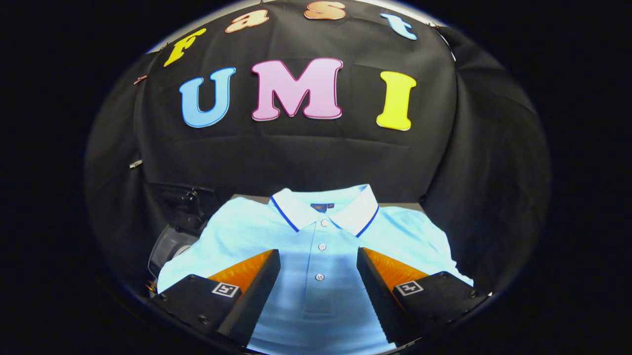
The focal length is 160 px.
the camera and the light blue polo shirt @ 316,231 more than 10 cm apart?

yes

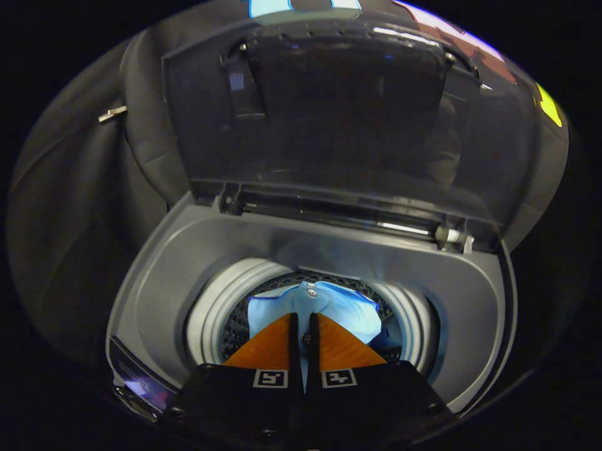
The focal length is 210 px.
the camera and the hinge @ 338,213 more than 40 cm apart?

no

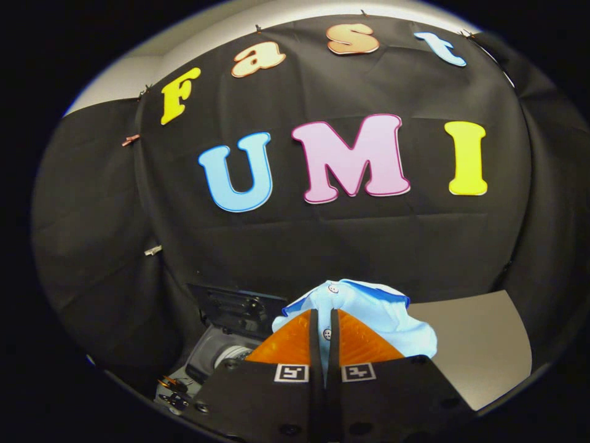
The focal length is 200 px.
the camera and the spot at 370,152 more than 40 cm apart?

yes

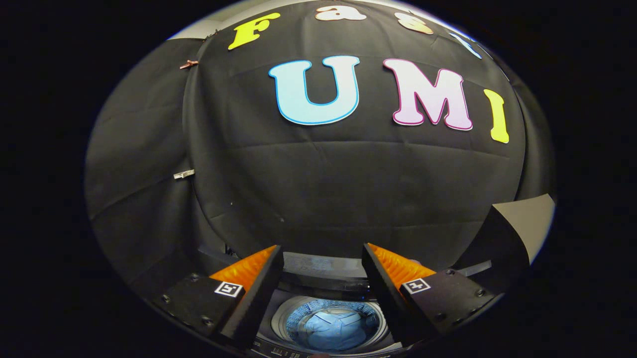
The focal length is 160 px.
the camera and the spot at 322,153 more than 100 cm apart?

no

